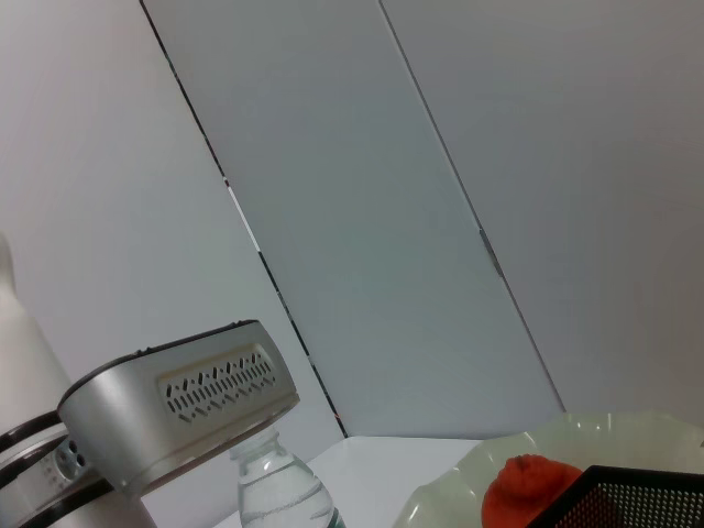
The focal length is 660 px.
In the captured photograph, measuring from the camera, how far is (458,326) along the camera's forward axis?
684 millimetres

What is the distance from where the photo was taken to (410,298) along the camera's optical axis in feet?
2.387

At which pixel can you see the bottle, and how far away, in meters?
(281, 488), 0.414 meters

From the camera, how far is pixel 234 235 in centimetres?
92.9

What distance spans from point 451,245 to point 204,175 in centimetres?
42.2

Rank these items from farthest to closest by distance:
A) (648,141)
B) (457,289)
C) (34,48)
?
1. (34,48)
2. (457,289)
3. (648,141)

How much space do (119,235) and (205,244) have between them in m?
0.110

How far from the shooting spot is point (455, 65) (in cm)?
55.9

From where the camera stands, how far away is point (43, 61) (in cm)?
83.7

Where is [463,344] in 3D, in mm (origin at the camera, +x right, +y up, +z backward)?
(108, -82, -690)

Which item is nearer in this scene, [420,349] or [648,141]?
[648,141]

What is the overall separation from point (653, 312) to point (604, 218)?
8.1cm

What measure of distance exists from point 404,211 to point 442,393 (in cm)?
21.7

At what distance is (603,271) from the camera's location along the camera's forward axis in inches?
20.80

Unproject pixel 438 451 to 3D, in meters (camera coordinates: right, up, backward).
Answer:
(0.088, -0.207, -0.744)

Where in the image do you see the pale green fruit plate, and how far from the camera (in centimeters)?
(572,435), 51.4 centimeters

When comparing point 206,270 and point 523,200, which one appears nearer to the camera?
point 523,200

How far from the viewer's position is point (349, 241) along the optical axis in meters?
0.771

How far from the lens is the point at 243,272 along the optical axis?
927 millimetres

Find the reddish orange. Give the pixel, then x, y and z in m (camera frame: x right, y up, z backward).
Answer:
(528, 488), at (0.110, -0.145, -0.436)
